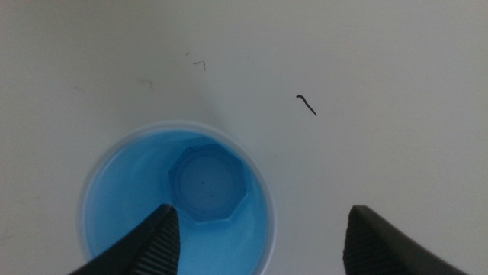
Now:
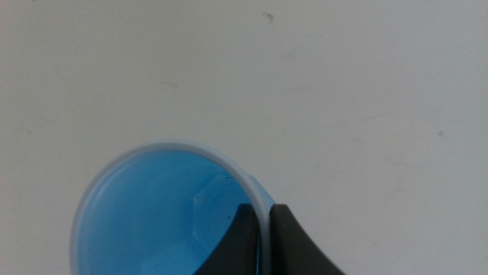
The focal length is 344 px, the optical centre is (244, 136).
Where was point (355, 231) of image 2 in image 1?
out of view
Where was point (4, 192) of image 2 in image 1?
out of view
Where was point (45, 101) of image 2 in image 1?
out of view
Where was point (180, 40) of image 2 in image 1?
out of view
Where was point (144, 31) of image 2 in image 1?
out of view
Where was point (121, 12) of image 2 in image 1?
out of view
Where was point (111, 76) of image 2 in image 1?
out of view
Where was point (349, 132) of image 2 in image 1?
out of view
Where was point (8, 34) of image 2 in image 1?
out of view
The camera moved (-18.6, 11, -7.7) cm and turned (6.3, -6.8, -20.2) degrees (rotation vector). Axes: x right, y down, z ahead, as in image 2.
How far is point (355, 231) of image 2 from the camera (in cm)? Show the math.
In image 1: out of view, so can't triangulate
Estimated depth ≈ 28.0 cm
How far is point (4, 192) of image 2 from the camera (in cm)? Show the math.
In image 1: out of view, so can't triangulate
Estimated depth ≈ 31.2 cm
